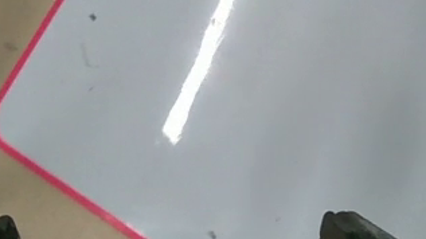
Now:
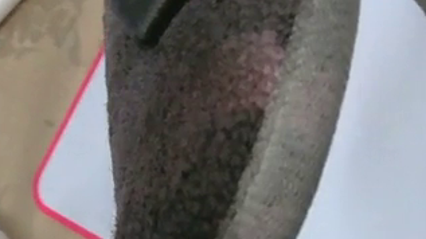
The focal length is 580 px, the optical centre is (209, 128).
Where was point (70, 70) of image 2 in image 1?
out of view
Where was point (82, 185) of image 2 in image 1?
[45, 121]
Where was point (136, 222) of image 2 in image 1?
on the gripper
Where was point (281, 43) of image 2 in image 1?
moved
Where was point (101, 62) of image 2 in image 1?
out of view
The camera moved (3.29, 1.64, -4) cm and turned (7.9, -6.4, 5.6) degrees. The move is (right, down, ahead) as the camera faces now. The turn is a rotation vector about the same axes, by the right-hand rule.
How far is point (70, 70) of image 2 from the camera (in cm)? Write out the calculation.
In image 1: out of view, so can't triangulate
Depth ~ 48.5 cm
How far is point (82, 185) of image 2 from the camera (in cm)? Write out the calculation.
In image 1: (45, 121)
Lens distortion: small
With the camera's turn undone = (45, 121) rotated by (-7.9, 6.4, -5.6) degrees = (116, 213)
Disparity in x = 116 - 82 = 34 px
Pixels from centre = 116 - 209 = -93 px
Depth = (focal length * move right - pixels from centre * move ahead) / disparity = (580 * 3.29 - (-93) * (-4)) / 34 = (1908.2 - 372) / 34 = 1536.2 / 34 = 45.2 cm
